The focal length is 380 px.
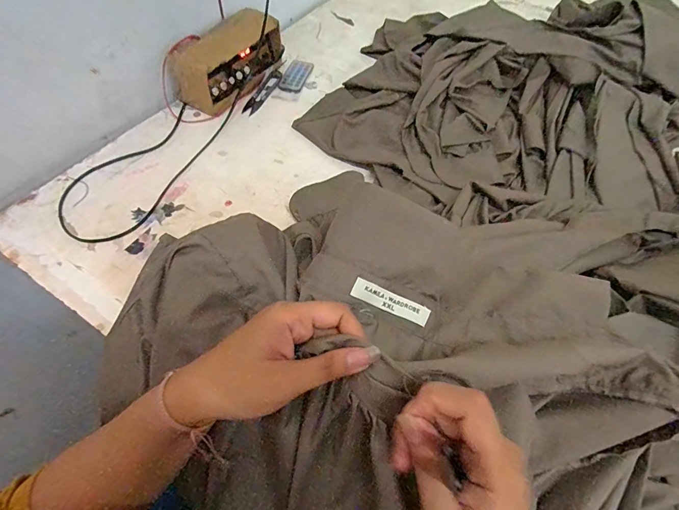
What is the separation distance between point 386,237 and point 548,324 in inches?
6.11

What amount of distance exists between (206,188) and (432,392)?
414 mm

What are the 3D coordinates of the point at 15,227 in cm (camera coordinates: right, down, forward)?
(-39.0, -3.3, 45.1)

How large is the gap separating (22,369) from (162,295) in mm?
492

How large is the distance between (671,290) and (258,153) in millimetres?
497

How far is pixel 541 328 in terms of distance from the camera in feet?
1.010

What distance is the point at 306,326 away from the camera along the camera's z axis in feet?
0.837

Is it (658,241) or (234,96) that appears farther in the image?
(234,96)

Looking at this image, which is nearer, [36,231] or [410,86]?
[36,231]

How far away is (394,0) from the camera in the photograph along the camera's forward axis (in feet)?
2.663

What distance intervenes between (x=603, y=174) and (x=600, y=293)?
0.853 feet

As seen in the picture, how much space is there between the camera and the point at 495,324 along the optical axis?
1.037ft

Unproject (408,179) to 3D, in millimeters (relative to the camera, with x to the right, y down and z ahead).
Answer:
(90, -99, 492)

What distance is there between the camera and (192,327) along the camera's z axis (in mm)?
315

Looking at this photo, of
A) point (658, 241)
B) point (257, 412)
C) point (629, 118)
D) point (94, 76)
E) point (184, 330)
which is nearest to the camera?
point (257, 412)

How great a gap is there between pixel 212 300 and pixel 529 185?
43.0cm

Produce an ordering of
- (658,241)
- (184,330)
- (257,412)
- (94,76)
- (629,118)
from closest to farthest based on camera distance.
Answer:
1. (257,412)
2. (184,330)
3. (658,241)
4. (94,76)
5. (629,118)

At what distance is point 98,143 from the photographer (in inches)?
21.19

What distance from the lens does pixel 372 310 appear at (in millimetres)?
283

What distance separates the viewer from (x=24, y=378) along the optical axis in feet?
2.016

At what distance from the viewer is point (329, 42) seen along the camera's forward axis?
704 millimetres

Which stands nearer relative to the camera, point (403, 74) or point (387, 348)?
point (387, 348)

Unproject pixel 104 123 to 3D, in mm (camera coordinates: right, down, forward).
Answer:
(-336, -188, 537)
